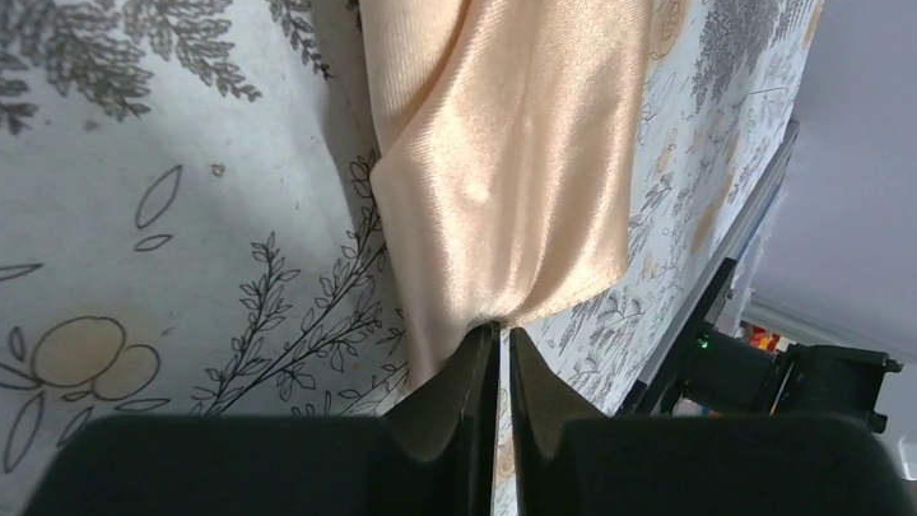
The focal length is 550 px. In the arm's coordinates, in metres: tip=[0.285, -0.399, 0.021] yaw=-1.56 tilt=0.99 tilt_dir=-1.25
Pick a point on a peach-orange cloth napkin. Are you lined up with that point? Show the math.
Peach-orange cloth napkin: pixel (506, 31)
Where the gripper would land, going straight down: (475, 321)
Offset right in the picture ~ 0.003 m
Offset up in the picture ~ 0.077 m
Picture right, in the arm's axes = (cos(yaw), sin(yaw)) = (cos(-1.56), sin(-1.56)) = (0.011, -1.000)
Picture up, in the arm's axes = (-sin(yaw), cos(yaw)) = (1.000, 0.011)
Move = offset right * picture right + offset up * picture up = 0.003 * (0.011, -1.000) + 0.077 * (1.000, 0.011) = (0.077, -0.002) m
Target = tip + move = (0.285, -0.399) + (0.077, -0.002) = (0.362, -0.401) m
Distance to move = sqrt(0.077**2 + (-0.002)**2) = 0.077 m
Lined up (within 0.02 m)? 0.077 >= 0.02, so no
